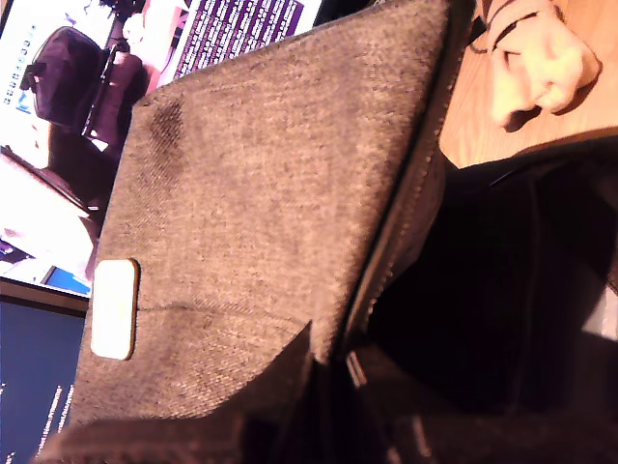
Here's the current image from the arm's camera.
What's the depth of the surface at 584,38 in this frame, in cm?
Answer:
The camera is separated from the surface at 584,38 by 35.6 centimetres.
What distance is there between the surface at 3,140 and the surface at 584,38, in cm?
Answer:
A string stretched from the surface at 3,140 to the surface at 584,38 would measure 55.8 centimetres.
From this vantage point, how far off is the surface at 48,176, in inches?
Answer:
The depth of the surface at 48,176 is 18.8 inches.
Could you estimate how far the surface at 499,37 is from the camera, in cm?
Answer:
The estimated depth of the surface at 499,37 from the camera is 39.0 centimetres.
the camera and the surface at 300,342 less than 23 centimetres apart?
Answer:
Yes.
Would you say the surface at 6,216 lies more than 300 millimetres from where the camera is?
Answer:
Yes.
